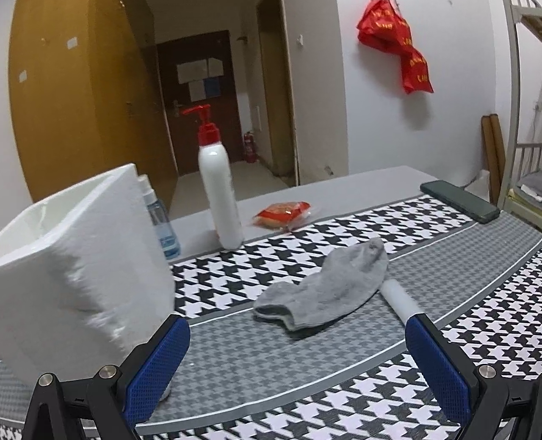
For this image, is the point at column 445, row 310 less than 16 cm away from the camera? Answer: No
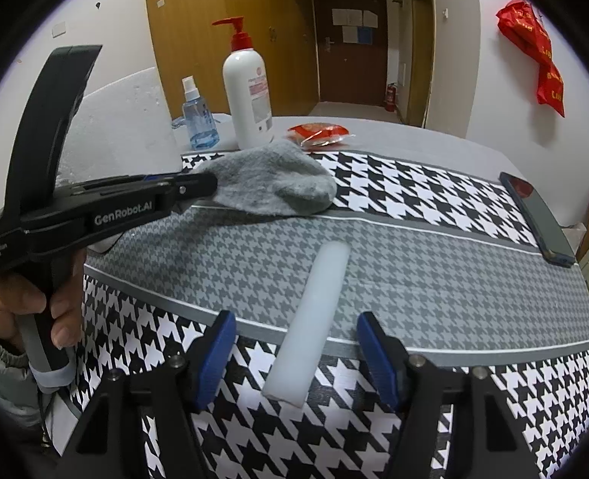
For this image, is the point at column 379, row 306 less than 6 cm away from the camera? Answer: No
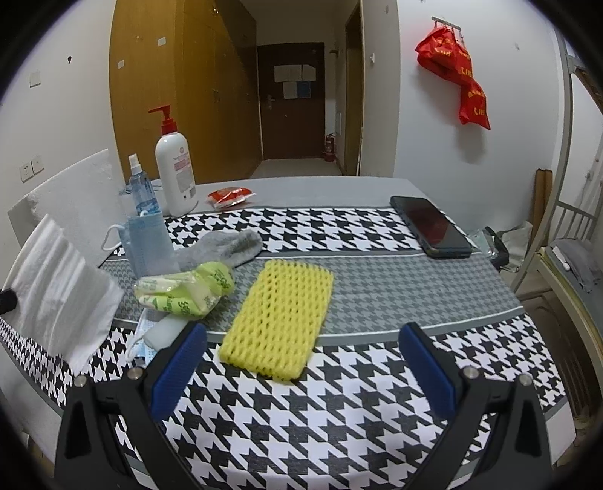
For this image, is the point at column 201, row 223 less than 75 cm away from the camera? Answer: Yes
